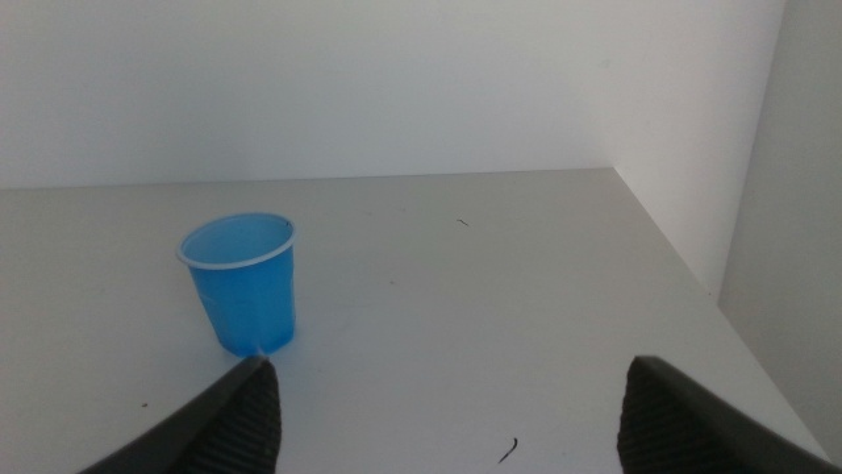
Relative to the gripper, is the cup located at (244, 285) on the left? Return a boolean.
true
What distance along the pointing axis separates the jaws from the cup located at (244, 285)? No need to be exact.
Approx. 22 cm.
